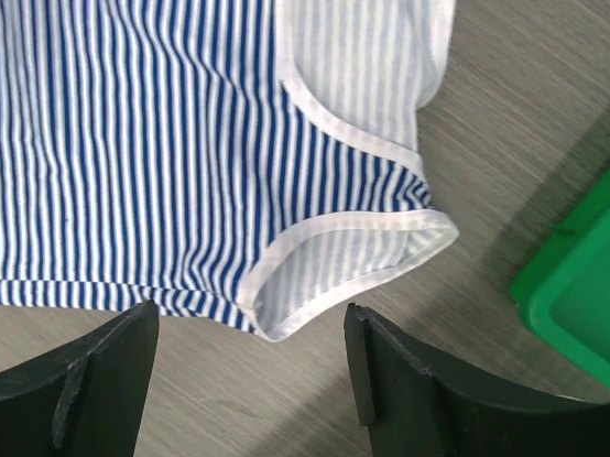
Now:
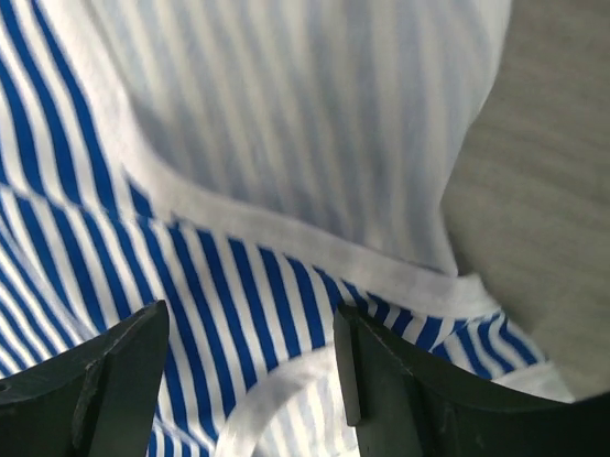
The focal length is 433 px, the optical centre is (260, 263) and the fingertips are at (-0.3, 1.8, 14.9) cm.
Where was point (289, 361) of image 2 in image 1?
[316, 216]
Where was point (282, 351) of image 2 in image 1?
[315, 208]
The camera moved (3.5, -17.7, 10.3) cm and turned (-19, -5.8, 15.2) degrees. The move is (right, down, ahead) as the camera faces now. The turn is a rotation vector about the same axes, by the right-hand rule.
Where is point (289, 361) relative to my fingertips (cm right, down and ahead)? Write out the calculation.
Match in image 1: (316, 216)
Lens distortion: small
With the camera's turn undone = (316, 216) rotated by (19, 5.8, -15.2) degrees = (333, 37)
Shift in y = 37 - 361 = -324 px
Pixels from centre = 37 - 263 = -226 px
Depth = (focal length * move down - pixels from centre * move ahead) / shift = (433 * (-17.7) - (-226) * 10.3) / (-324) = (-7664.1 - (-2327.8)) / (-324) = -5336.3 / (-324) = 16.5 cm
Right of the camera = (x - centre x) * depth / focal length = (289 - 260) * 16.5 / 433 = 1.1 cm
Down from the camera = (y - centre y) * depth / focal length = (361 - 263) * 16.5 / 433 = 3.7 cm
Offset = (right, down, depth) - fingertips = (1.1, 3.7, 16.5) - (-0.3, 1.8, 14.9) = (1.4, 1.9, 1.6) cm
Is that point where the fingertips would close? no
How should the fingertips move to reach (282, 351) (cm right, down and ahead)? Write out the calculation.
Match in image 1: (315, 208)
Lens distortion: small
With the camera's turn undone = (315, 208) rotated by (19, 5.8, -15.2) degrees = (330, 27)
Shift in y = 27 - 351 = -324 px
Pixels from centre = 27 - 263 = -236 px
Depth = (focal length * move down - pixels from centre * move ahead) / shift = (433 * (-17.7) - (-236) * 10.3) / (-324) = (-7664.1 - (-2430.8)) / (-324) = -5233.3 / (-324) = 16.2 cm
Right of the camera = (x - centre x) * depth / focal length = (282 - 260) * 16.2 / 433 = 0.8 cm
Down from the camera = (y - centre y) * depth / focal length = (351 - 263) * 16.2 / 433 = 3.3 cm
Offset = (right, down, depth) - fingertips = (0.8, 3.3, 16.2) - (-0.3, 1.8, 14.9) = (1.1, 1.5, 1.3) cm
Is that point where the fingertips would close? no
